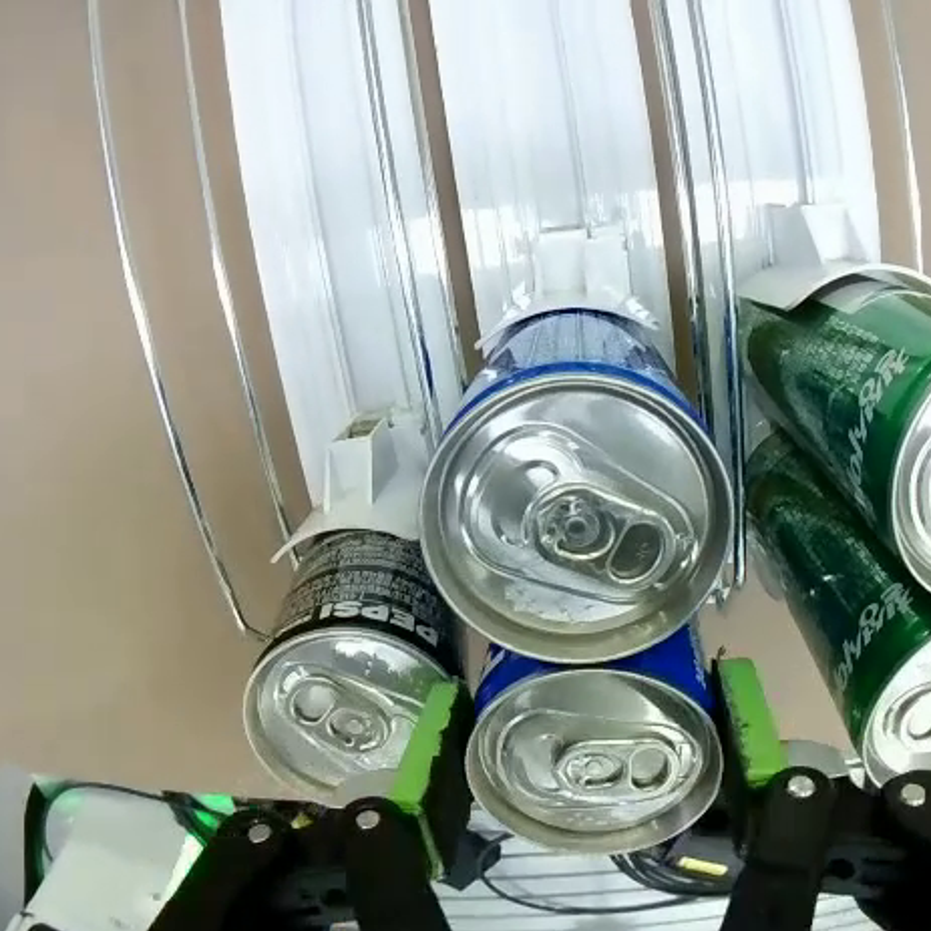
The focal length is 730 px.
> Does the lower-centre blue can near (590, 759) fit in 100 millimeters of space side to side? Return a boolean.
True
